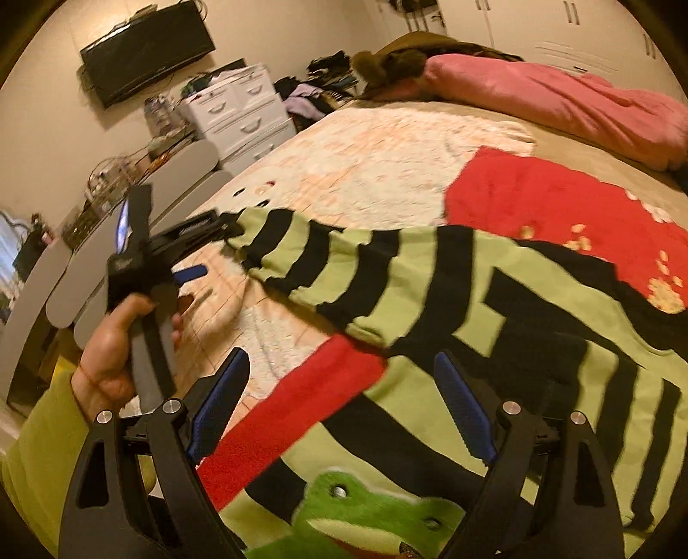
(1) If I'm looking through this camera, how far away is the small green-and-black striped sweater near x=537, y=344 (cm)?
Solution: From the viewpoint of this photo, the small green-and-black striped sweater near x=537, y=344 is 15 centimetres away.
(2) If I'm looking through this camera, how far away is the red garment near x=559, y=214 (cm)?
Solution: From the viewpoint of this photo, the red garment near x=559, y=214 is 24 centimetres away.
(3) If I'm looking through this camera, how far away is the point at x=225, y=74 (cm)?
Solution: From the viewpoint of this photo, the point at x=225, y=74 is 100 centimetres away.
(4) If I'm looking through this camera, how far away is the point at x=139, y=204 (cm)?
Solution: From the viewpoint of this photo, the point at x=139, y=204 is 20 centimetres away.
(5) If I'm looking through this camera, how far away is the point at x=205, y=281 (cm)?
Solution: From the viewpoint of this photo, the point at x=205, y=281 is 38 centimetres away.
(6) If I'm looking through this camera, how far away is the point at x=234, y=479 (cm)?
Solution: From the viewpoint of this photo, the point at x=234, y=479 is 16 centimetres away.
